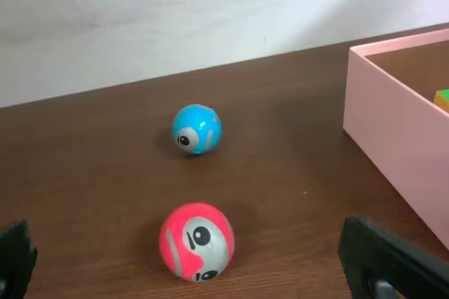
Q1. Would the red-and-grey ball at (196, 242) have a bigger row number than the blue ball at (196, 123) in an image array where row 0 is the top?
A1. Yes

Q2. Calling sorted(objects, key=lambda o: o.y) on pixel coordinates with y pointing down, which is last, the blue ball at (196, 123) or the red-and-grey ball at (196, 242)?
A2. The red-and-grey ball

